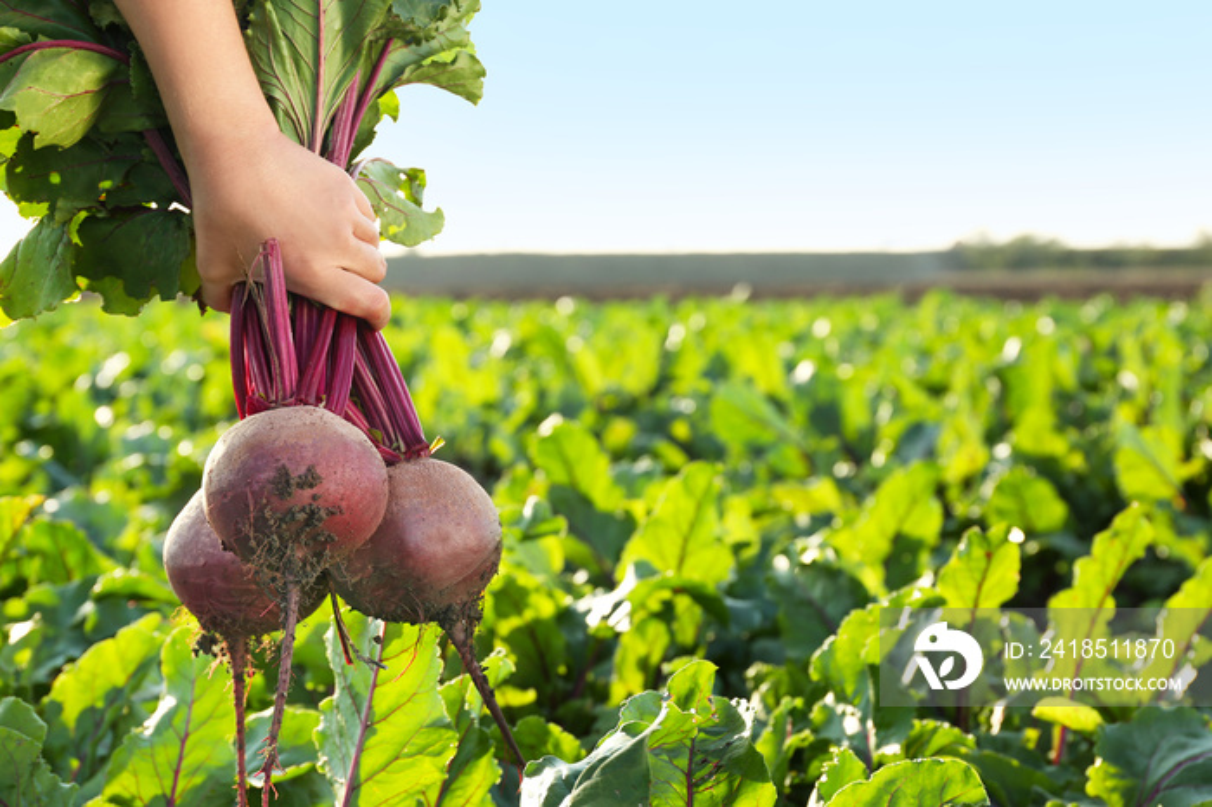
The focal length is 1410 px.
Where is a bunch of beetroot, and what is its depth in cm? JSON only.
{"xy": [326, 496], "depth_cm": 67.0}
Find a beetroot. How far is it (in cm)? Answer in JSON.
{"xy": [293, 510], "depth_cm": 66.9}
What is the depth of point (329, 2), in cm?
69.6
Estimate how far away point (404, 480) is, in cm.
71.9
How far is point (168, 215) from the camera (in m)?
0.77
